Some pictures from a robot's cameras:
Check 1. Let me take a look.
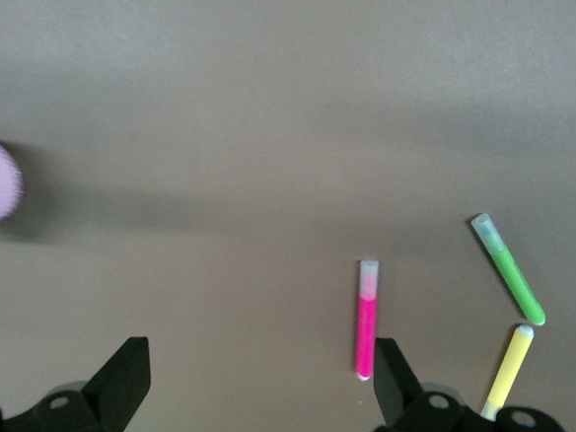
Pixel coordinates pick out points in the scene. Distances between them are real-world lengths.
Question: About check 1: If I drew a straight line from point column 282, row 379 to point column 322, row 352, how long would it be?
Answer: roughly 5.3 centimeters

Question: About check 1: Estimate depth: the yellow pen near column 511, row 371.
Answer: roughly 38.4 centimeters

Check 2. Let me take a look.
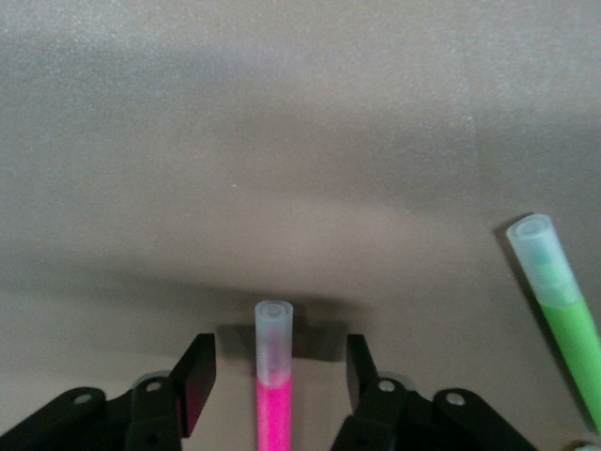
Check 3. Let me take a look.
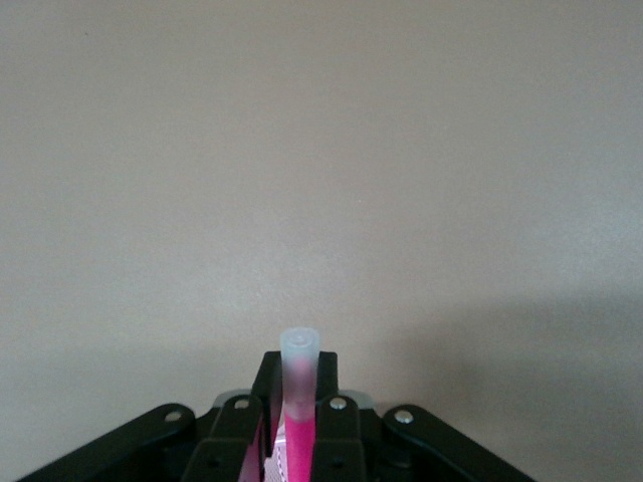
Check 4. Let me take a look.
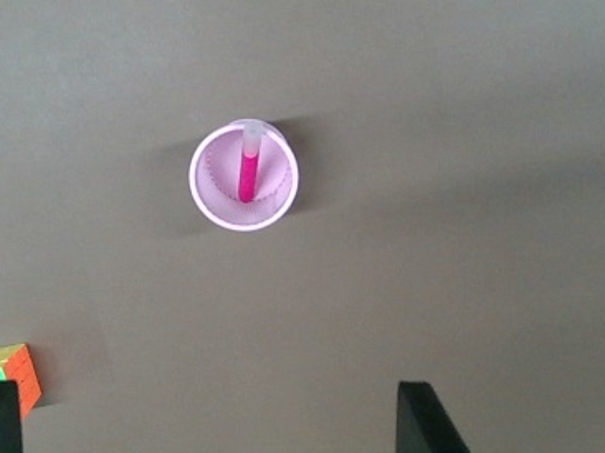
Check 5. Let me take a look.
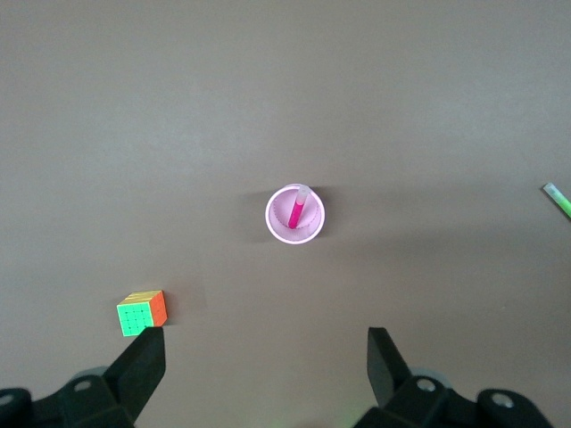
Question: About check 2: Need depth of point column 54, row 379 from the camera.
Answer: roughly 17.1 centimeters

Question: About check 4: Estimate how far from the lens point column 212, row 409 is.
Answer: roughly 67.8 centimeters

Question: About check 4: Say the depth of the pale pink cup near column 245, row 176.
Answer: roughly 58.1 centimeters

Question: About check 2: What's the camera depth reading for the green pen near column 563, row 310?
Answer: roughly 14.3 centimeters

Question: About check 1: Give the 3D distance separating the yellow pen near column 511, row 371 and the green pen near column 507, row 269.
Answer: roughly 11.9 centimeters

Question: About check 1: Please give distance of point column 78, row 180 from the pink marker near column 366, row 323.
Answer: roughly 28.9 centimeters

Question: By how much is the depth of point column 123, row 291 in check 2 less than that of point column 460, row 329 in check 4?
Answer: 51.4 centimeters

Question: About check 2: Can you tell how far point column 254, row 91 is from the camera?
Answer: roughly 12.4 centimeters

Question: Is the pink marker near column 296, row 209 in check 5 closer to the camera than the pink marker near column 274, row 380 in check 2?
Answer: no

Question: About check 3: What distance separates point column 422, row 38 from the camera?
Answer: roughly 30.3 centimeters

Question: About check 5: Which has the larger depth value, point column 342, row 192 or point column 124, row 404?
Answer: point column 342, row 192

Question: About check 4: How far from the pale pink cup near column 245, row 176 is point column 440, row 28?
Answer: roughly 22.9 centimeters

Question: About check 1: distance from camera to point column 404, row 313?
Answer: roughly 37.0 centimeters

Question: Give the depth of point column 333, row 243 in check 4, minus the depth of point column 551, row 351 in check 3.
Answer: 38.5 centimeters

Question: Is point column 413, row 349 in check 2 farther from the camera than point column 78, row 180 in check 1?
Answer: no

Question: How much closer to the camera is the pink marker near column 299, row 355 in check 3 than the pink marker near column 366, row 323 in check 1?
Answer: 21.8 centimeters

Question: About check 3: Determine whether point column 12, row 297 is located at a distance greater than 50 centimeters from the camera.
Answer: no

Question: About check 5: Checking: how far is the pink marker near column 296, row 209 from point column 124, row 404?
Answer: roughly 46.5 centimeters

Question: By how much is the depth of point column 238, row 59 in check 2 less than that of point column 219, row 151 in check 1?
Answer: 19.4 centimeters

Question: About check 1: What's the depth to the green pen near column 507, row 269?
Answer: roughly 34.5 centimeters

